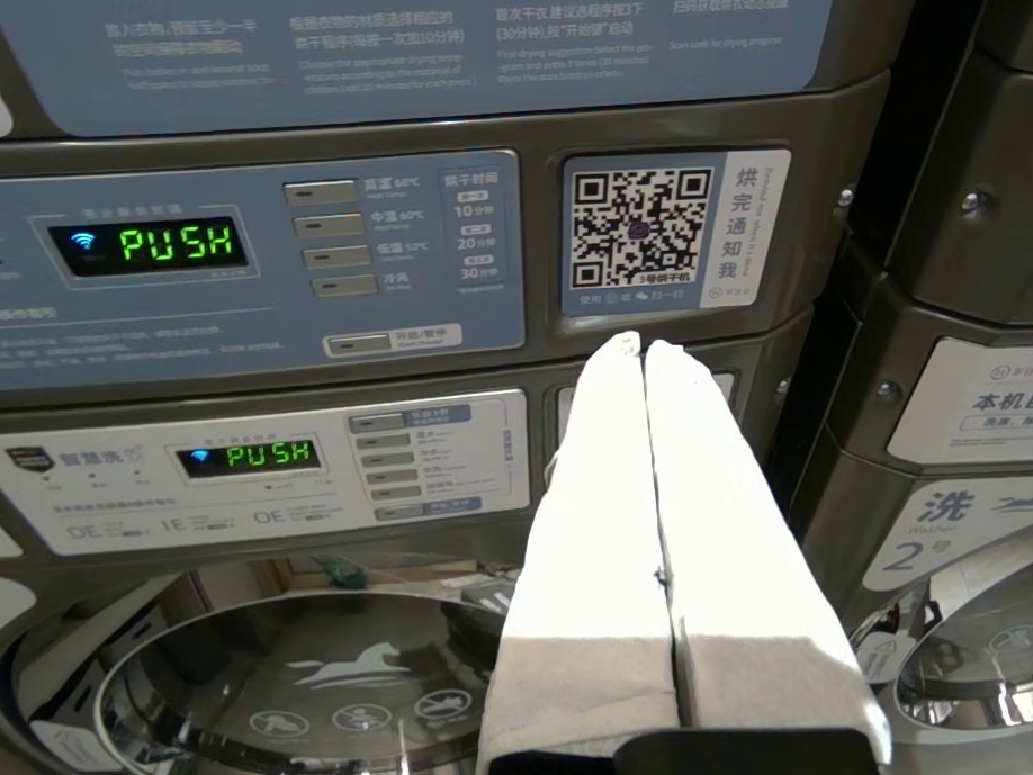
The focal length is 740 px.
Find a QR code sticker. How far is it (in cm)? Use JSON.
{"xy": [641, 206], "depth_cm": 33.0}
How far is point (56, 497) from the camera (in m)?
0.406
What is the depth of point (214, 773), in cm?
74.3
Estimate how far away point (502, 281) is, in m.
0.340
